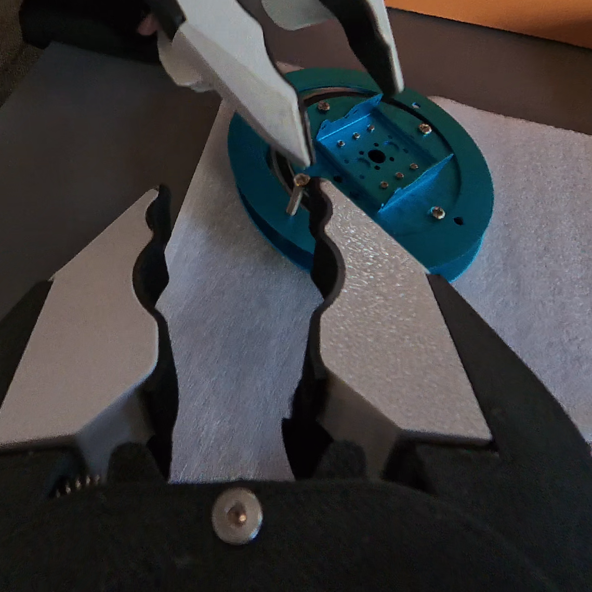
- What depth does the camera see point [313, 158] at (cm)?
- 14.9 cm.
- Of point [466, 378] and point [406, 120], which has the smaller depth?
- Point [466, 378].
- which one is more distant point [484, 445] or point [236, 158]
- Point [236, 158].
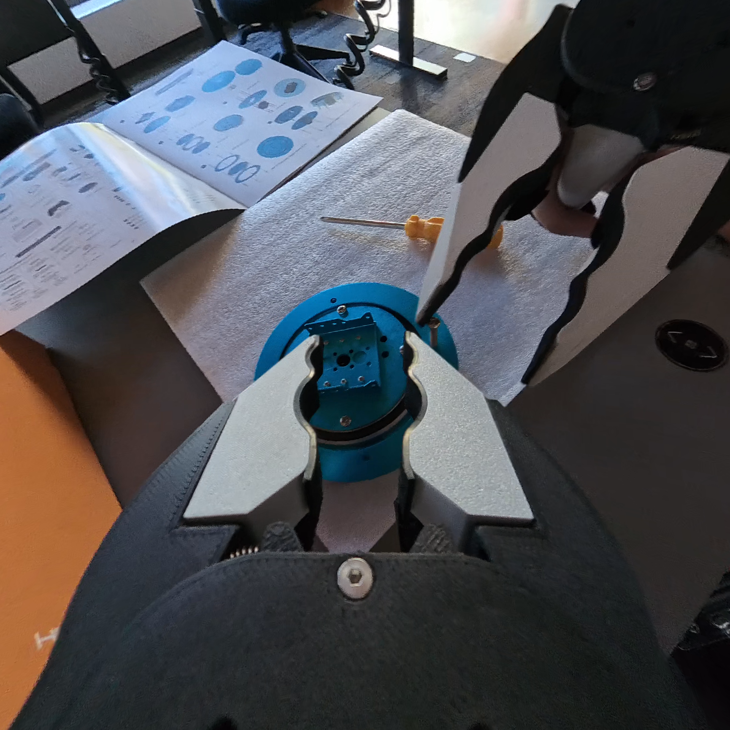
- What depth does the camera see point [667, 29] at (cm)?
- 10.7 cm.
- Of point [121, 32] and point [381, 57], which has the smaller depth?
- Point [381, 57].
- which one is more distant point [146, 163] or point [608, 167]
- Point [146, 163].
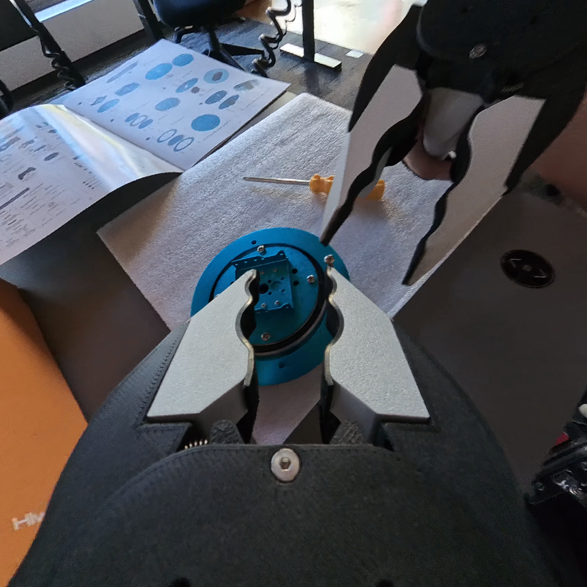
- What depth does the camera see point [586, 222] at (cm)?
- 20.1 cm.
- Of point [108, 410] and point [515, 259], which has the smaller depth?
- Point [108, 410].
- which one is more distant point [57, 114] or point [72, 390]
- Point [57, 114].
